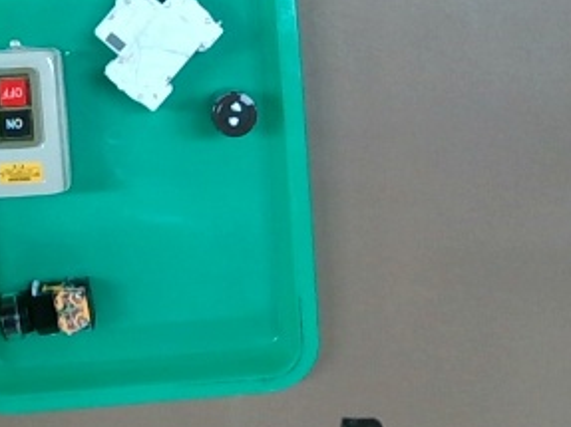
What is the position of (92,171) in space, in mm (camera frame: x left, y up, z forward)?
(140, 30, 548)

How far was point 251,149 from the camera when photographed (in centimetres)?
56.1

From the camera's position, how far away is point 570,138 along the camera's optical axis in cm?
60.0

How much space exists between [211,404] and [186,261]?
0.116m

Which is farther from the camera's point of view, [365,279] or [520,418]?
[520,418]

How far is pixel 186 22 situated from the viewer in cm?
50.2

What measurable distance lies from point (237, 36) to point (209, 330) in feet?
0.720

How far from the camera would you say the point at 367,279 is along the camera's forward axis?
0.600 m

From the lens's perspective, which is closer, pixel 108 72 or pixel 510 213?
pixel 108 72

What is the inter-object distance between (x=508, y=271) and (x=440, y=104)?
0.138 metres

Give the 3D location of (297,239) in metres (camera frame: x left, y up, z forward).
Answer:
(-0.007, -0.017, 0.553)

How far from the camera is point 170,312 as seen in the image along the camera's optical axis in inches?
22.83

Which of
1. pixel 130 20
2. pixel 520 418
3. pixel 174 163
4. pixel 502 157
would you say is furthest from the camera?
pixel 520 418

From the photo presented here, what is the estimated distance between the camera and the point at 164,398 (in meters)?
0.569

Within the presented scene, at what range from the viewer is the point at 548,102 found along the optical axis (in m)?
0.591

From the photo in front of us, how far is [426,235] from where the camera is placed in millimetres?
600

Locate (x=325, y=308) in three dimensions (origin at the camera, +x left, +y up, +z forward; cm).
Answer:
(-2.8, -7.1, 60.0)

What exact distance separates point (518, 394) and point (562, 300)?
8.0 cm

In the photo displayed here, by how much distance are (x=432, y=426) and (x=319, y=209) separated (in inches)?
7.69

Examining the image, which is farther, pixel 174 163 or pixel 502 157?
pixel 502 157

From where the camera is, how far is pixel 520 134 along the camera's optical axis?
59.3 centimetres

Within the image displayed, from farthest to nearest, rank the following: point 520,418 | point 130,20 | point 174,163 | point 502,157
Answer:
point 520,418 > point 502,157 > point 174,163 > point 130,20

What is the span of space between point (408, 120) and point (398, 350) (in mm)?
176
